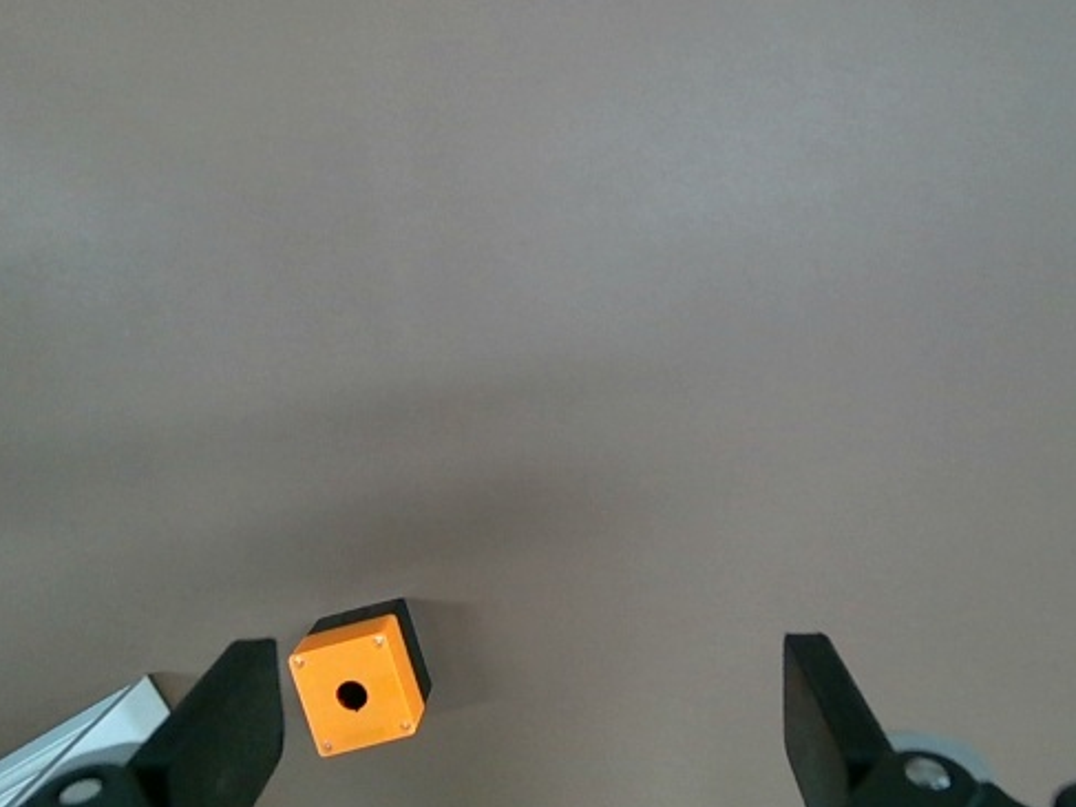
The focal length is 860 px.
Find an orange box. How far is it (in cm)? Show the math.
Position in the image: (359, 666)
Endpoints: (342, 615), (380, 742)
Size in the image = √((380 − 342)² + (742 − 615)²) = 133 px
Physical size ≈ 9.4 cm
Distance = focal length × physical size ÷ size in the image = 860 × 9.4 ÷ 133 = 60.8 cm
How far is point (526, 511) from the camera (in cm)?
64.3
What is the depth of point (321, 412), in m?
0.64
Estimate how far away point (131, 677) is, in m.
0.66
